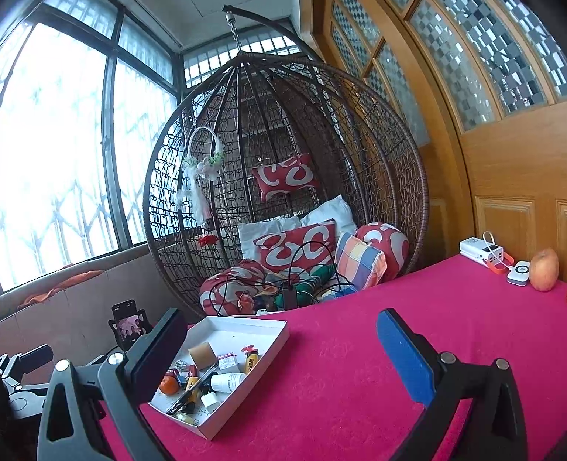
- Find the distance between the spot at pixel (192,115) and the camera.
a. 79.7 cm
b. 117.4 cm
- a
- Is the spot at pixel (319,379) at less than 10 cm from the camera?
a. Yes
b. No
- b
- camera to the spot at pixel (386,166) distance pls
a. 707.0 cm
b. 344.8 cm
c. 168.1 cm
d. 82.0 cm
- d
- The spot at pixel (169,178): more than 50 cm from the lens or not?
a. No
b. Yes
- b
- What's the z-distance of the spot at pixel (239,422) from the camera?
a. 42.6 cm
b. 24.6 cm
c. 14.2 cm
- b
